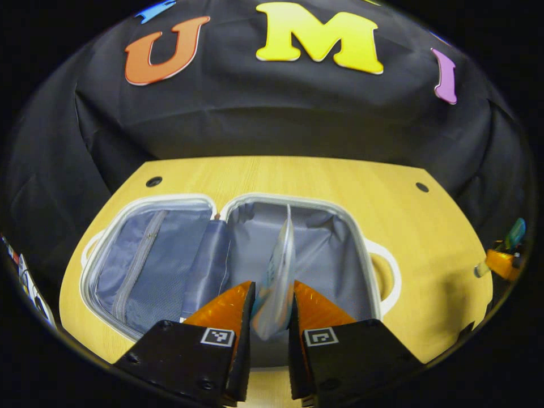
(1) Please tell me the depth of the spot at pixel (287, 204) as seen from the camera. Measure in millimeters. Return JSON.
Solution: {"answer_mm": 299}
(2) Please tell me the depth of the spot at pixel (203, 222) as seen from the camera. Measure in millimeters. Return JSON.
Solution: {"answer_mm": 269}
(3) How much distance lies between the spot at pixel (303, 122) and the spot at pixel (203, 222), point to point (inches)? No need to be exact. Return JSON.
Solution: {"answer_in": 15}
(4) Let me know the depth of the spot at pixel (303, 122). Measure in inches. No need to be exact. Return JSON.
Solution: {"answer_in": 17}
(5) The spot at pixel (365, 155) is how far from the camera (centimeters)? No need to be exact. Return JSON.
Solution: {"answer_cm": 52}
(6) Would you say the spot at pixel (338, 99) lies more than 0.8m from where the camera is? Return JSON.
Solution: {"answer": false}
